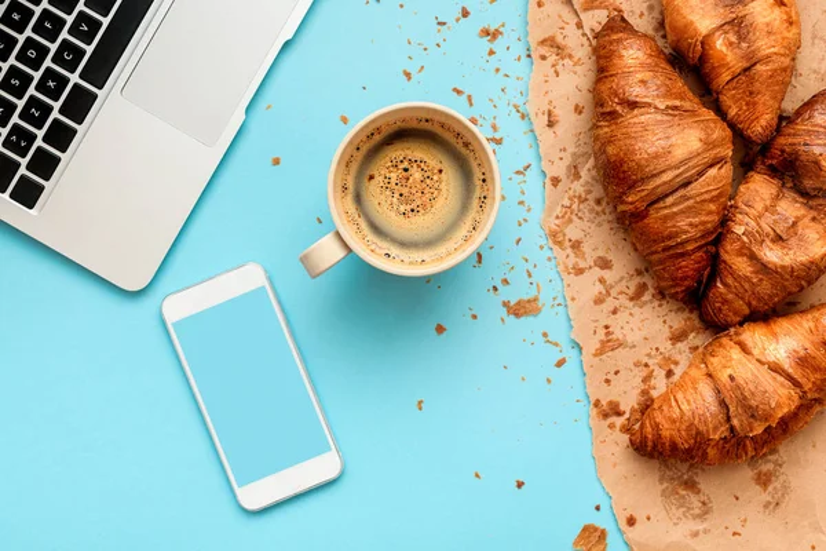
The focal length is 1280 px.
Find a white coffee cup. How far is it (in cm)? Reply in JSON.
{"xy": [350, 233], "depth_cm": 70.7}
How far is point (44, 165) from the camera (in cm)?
72.5
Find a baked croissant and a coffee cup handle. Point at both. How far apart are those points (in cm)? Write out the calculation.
Baked croissant: pixel (660, 159), depth ≈ 71.8 cm
Coffee cup handle: pixel (324, 254), depth ≈ 69.1 cm
Difference across the image ≈ 19.4 cm
Depth difference = 71.8 − 69.1 = 2.7 cm
Distance = √(difference across the image² + depth difference²) = √(19.4² + 2.7²) = 19.6 cm
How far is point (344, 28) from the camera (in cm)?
76.7
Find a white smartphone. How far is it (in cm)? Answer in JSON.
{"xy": [251, 386], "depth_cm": 77.1}
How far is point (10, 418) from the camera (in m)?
0.776
